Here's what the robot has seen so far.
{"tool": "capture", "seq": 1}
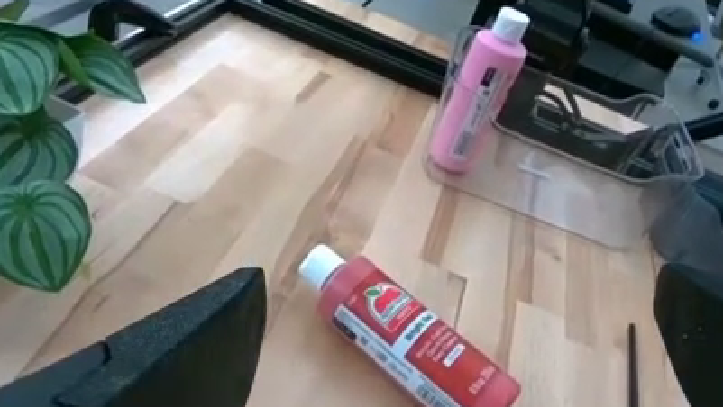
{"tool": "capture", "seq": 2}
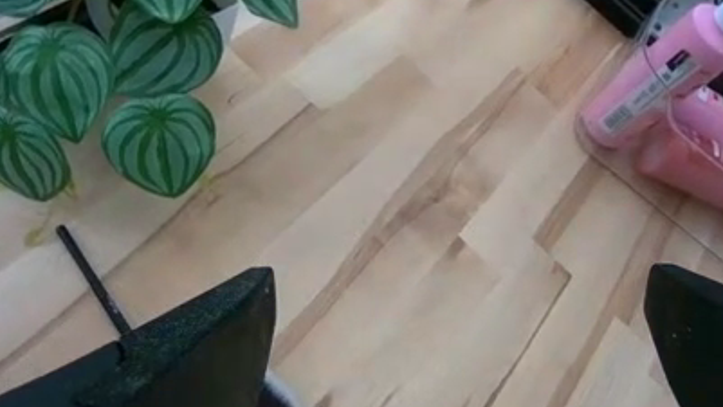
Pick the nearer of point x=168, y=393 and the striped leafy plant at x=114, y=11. point x=168, y=393
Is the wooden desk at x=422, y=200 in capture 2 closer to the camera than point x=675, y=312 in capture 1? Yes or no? no
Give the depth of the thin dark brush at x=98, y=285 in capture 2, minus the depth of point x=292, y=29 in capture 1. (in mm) -371 mm
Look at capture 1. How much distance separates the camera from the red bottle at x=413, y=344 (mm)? about 355 mm
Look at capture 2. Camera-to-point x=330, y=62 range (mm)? about 451 mm
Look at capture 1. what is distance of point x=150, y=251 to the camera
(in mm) about 412 mm
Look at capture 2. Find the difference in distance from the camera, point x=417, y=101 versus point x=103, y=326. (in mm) about 129 mm
